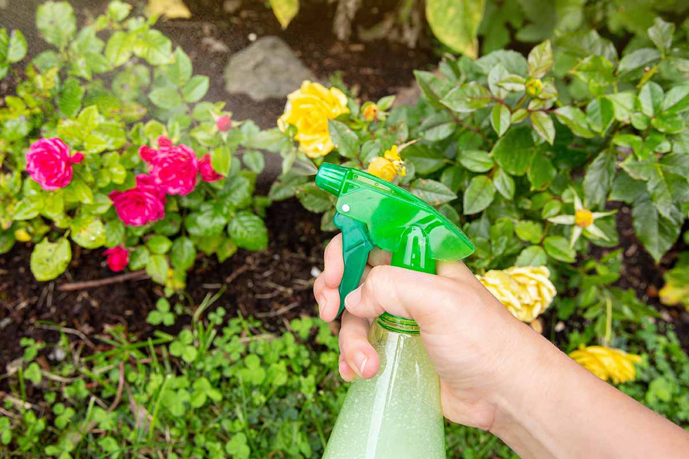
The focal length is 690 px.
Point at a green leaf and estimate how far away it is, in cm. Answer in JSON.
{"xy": [654, 228], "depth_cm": 57.7}
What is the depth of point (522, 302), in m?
0.51
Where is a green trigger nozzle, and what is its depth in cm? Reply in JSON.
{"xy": [387, 224], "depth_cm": 40.5}
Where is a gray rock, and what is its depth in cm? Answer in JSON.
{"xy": [266, 69], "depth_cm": 79.0}
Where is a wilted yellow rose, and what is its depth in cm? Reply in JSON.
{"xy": [521, 290], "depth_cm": 51.1}
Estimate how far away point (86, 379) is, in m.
0.67
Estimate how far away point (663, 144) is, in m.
0.52
